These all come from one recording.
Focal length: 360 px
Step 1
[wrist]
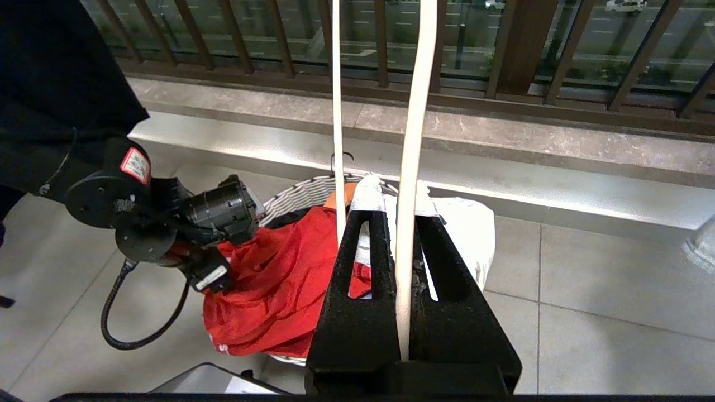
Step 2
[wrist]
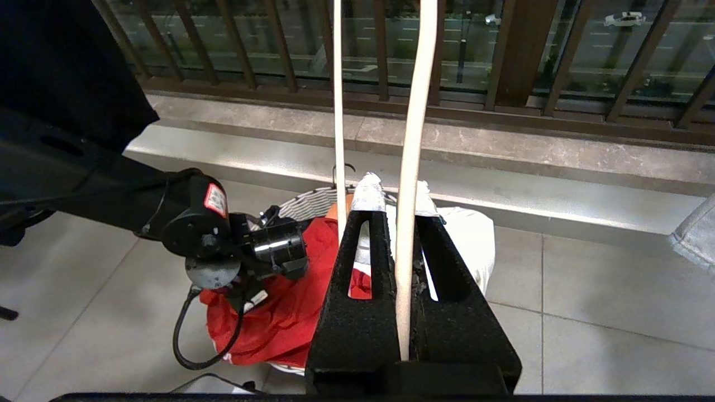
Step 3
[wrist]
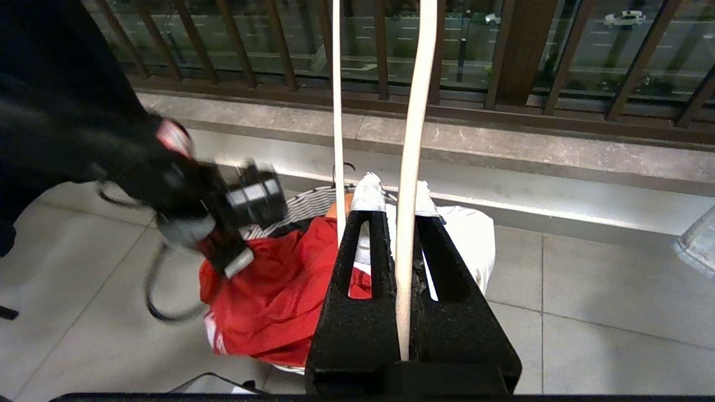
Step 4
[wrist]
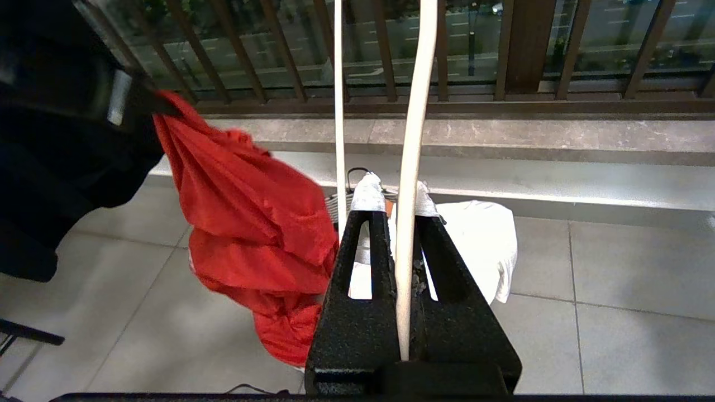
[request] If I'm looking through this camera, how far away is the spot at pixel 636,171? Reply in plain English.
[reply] Relative to the camera, the spot at pixel 636,171 sits at a depth of 78 centimeters.
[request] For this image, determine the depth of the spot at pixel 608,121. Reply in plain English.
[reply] The spot at pixel 608,121 has a depth from the camera of 77 centimeters.
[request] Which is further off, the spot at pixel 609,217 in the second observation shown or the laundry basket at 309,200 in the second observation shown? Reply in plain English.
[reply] Depth comparison of the spot at pixel 609,217 in the second observation shown and the laundry basket at 309,200 in the second observation shown: the farther is the spot at pixel 609,217 in the second observation shown.
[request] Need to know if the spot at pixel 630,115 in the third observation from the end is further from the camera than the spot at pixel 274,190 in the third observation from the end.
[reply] no
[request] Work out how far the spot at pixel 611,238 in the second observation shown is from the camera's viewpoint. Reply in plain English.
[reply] The depth of the spot at pixel 611,238 in the second observation shown is 88 centimeters.
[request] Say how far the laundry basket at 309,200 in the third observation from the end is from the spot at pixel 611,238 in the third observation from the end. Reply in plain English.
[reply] In the real scene, the laundry basket at 309,200 in the third observation from the end and the spot at pixel 611,238 in the third observation from the end are separated by 73 centimeters, point to point.
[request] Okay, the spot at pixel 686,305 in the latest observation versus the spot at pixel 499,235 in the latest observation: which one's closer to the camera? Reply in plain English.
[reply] Comparing the spot at pixel 686,305 in the latest observation and the spot at pixel 499,235 in the latest observation, the smaller distance from the camera belongs to the spot at pixel 499,235 in the latest observation.
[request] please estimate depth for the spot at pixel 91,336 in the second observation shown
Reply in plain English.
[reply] Seen from the camera, the spot at pixel 91,336 in the second observation shown lies at a depth of 96 centimeters.
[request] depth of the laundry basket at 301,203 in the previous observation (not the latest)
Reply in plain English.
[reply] The range from the camera to the laundry basket at 301,203 in the previous observation (not the latest) is 74 centimeters.
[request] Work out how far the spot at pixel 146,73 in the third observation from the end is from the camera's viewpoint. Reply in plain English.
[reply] Seen from the camera, the spot at pixel 146,73 in the third observation from the end lies at a depth of 111 centimeters.
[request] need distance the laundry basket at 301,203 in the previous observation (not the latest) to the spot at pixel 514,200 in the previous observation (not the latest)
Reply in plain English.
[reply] distance from the laundry basket at 301,203 in the previous observation (not the latest) to the spot at pixel 514,200 in the previous observation (not the latest) is roughly 54 centimeters
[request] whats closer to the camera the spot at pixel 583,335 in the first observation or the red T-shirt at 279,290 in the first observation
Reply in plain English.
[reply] Depth-wise, of the spot at pixel 583,335 in the first observation and the red T-shirt at 279,290 in the first observation, the nearer is the red T-shirt at 279,290 in the first observation.
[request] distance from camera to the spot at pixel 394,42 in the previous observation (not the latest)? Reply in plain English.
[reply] Seen from the camera, the spot at pixel 394,42 in the previous observation (not the latest) lies at a depth of 83 centimeters.
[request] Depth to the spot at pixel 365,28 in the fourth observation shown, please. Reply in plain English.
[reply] The spot at pixel 365,28 in the fourth observation shown is at a depth of 83 centimeters.
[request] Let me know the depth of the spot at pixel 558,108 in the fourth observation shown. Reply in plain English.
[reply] The z-distance from the camera to the spot at pixel 558,108 in the fourth observation shown is 78 centimeters.
